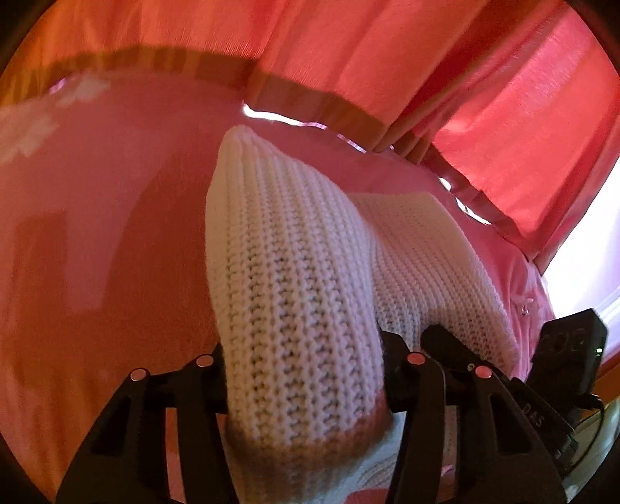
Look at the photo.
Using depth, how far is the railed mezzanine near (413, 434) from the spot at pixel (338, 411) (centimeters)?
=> no railed mezzanine visible
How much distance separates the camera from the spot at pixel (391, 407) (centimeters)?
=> 7.0
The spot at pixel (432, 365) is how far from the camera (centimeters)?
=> 7.2
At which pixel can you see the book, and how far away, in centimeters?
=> no book in view
